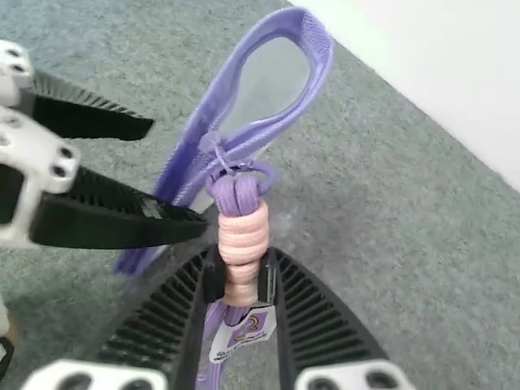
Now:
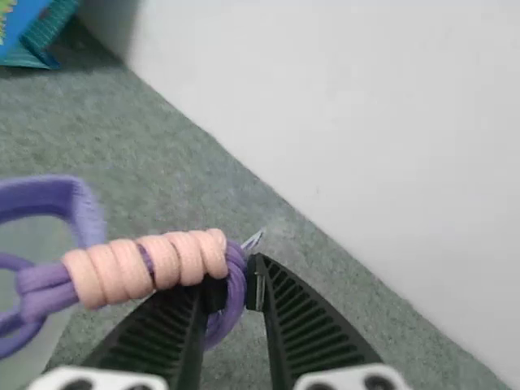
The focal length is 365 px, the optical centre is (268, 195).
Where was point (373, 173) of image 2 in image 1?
[477, 48]
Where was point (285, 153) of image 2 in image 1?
[391, 35]
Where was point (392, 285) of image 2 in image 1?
[484, 159]
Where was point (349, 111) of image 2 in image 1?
out of view
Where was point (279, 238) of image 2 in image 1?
[380, 114]
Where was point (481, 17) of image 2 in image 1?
out of view
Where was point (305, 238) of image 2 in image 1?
[406, 115]
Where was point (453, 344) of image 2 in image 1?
out of view
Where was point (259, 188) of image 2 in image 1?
[363, 72]
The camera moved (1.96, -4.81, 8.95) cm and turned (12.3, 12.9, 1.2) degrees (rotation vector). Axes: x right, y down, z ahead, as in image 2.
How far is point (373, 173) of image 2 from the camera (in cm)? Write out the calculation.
In image 1: (477, 48)
Lens distortion: small
With the camera's turn undone = (477, 48) rotated by (-12.3, -12.9, -1.2) degrees = (369, 139)
Parallax in y = 139 - 173 = -34 px
Pixels from centre = 139 - 195 = -56 px
Depth = (focal length · move down - pixels from centre · move ahead) / parallax = (365 · (-4.81) - (-56) · 8.95) / (-34) = (-1755.65 - (-501.2)) / (-34) = -1254.45 / (-34) = 36.9 cm
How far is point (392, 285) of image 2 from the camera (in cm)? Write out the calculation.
In image 1: (484, 159)
Lens distortion: small
With the camera's turn undone = (484, 159) rotated by (-12.3, -12.9, -1.2) degrees = (385, 234)
Parallax in y = 234 - 285 = -51 px
Pixels from centre = 234 - 195 = 39 px
Depth = (focal length · move down - pixels from centre · move ahead) / parallax = (365 · (-4.81) - 39 · 8.95) / (-51) = (-1755.65 - 349.05) / (-51) = -2104.7 / (-51) = 41.3 cm
